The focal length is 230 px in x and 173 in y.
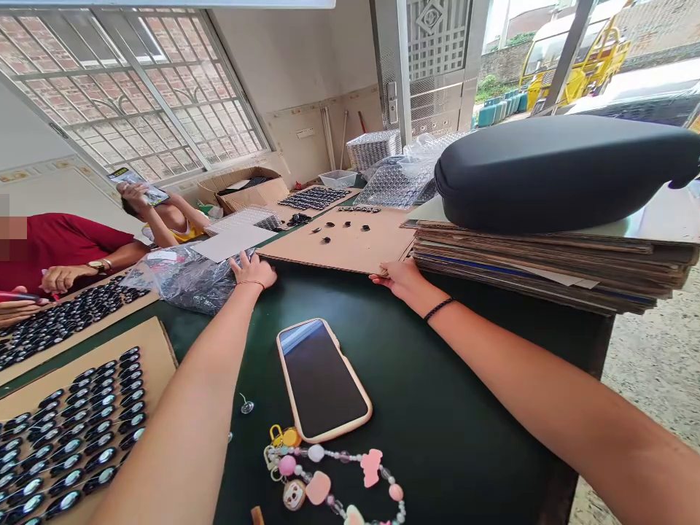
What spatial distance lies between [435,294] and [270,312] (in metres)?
0.28

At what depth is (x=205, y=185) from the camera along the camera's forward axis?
174.1 centimetres

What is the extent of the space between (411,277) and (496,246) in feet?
0.40

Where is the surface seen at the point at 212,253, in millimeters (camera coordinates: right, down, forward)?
(-328, -28, 507)

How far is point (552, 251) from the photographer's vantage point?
0.29 meters

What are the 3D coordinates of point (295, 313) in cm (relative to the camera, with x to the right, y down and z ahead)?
(-9.9, 12.2, 40.1)

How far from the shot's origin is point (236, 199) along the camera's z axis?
1.57 meters

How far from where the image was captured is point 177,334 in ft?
1.26

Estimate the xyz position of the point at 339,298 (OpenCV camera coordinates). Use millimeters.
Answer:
(-20, 87, 420)

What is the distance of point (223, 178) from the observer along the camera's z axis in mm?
1766

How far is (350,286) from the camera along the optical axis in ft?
1.44

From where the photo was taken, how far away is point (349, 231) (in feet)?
1.86

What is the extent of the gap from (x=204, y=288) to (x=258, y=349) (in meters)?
0.19

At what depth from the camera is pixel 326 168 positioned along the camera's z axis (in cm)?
270.6

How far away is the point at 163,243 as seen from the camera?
0.66 m

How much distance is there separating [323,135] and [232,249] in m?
2.66
